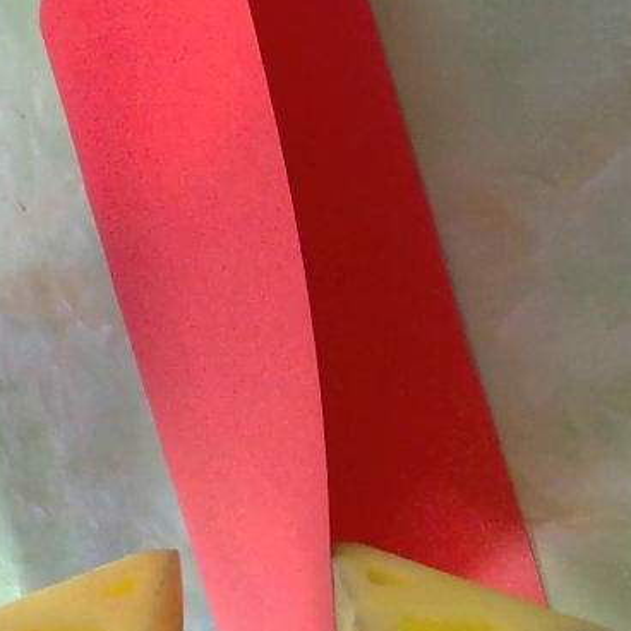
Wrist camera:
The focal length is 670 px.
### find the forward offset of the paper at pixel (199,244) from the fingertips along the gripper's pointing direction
6.1 centimeters

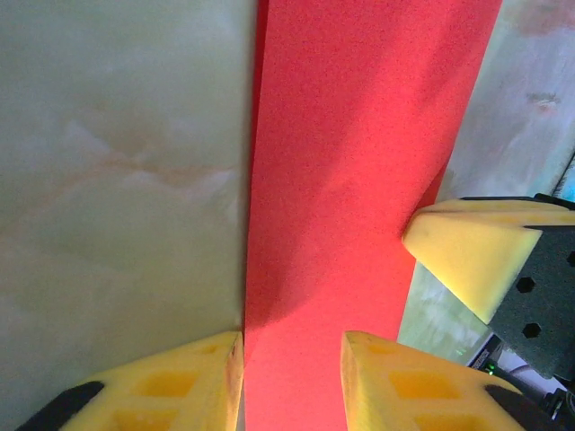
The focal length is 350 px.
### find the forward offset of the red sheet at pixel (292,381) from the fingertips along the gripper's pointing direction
1.0 centimeters

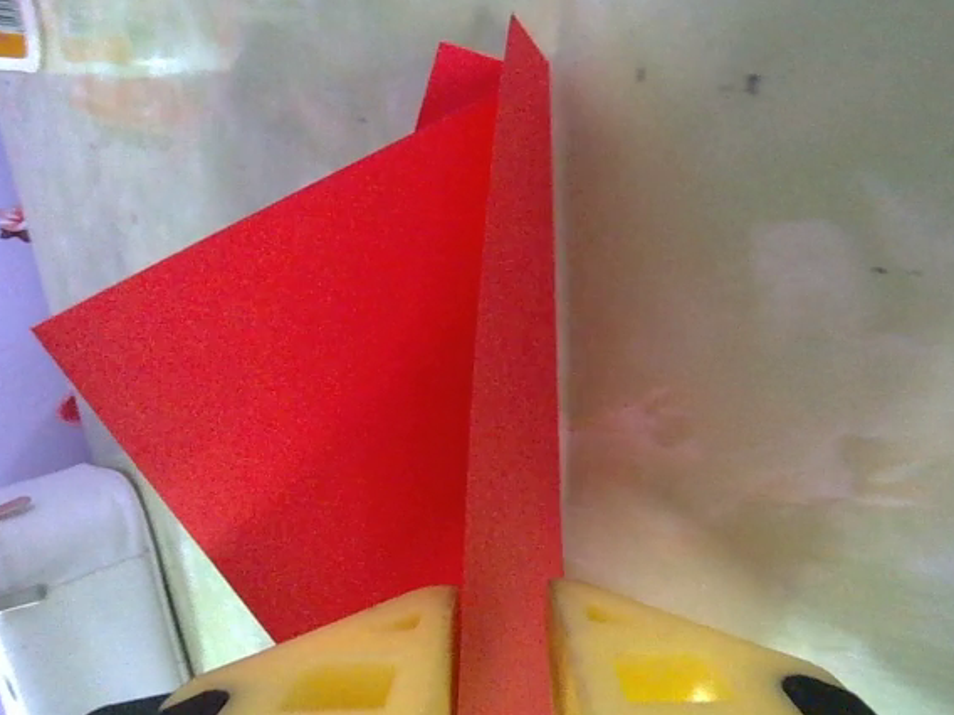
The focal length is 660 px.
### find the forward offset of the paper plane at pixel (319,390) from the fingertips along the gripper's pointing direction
1.9 centimeters

